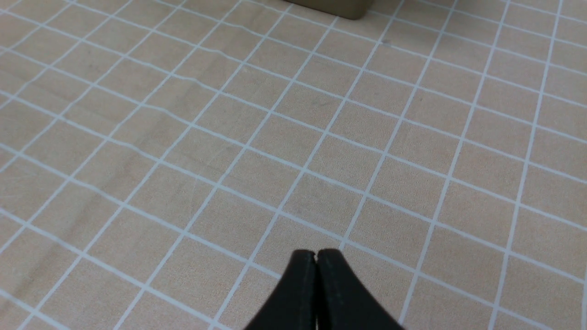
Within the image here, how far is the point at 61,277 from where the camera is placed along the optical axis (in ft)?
0.824

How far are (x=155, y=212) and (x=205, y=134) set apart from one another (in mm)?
72

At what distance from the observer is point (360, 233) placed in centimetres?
27.1

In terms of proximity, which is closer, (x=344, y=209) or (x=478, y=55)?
(x=344, y=209)

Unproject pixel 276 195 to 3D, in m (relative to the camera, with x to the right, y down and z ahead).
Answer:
(-0.018, 0.015, 0.286)

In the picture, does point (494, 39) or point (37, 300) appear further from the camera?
point (494, 39)

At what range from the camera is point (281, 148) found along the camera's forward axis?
12.15 inches

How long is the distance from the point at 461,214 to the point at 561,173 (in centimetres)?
8.6

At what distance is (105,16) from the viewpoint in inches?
15.46

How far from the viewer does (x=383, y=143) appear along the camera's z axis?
31.3 centimetres

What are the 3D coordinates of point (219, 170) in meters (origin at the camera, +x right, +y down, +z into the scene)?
(-0.059, -0.002, 0.297)

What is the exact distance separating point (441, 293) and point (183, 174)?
0.612 feet

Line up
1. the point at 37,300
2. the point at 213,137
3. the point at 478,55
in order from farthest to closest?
1. the point at 478,55
2. the point at 213,137
3. the point at 37,300

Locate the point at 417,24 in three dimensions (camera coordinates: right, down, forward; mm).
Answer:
(108, -139, 393)

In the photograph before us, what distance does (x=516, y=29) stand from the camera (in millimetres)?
392

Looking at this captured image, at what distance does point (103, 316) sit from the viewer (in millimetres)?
239

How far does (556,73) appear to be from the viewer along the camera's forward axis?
0.360m

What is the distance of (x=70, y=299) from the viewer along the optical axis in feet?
0.802

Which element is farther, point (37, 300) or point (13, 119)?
point (13, 119)

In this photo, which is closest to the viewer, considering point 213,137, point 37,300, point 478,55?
point 37,300

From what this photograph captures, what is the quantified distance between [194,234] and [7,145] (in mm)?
163

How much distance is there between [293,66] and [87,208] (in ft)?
0.641

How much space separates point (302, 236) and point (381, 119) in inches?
4.67
